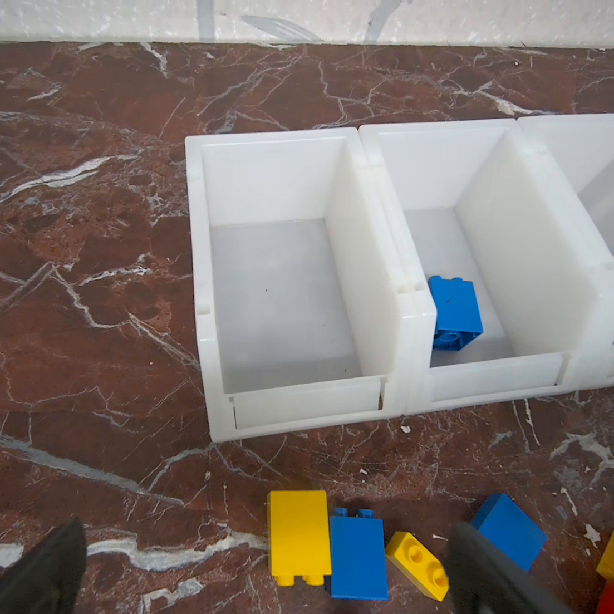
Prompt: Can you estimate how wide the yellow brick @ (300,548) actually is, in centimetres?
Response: 3.3 centimetres.

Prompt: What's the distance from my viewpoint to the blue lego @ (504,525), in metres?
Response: 0.224 metres.

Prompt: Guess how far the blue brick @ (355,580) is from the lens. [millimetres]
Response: 208 millimetres.

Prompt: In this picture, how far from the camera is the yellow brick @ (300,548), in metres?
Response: 0.199 metres.

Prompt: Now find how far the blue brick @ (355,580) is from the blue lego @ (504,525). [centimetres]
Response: 9.7 centimetres.

